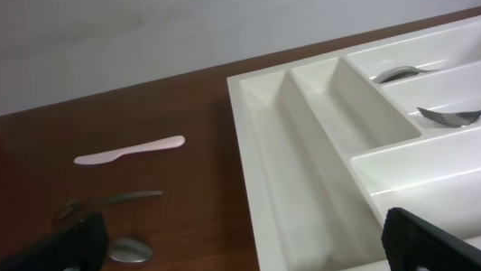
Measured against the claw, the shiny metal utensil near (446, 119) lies right.
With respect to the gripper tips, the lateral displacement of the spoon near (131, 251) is 0.111 m left.
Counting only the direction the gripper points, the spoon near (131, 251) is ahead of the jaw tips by 0.125 m.
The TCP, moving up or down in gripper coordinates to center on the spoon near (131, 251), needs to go 0.163 m down.
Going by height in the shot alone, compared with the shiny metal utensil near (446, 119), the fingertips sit lower.
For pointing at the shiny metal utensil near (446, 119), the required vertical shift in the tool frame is down.
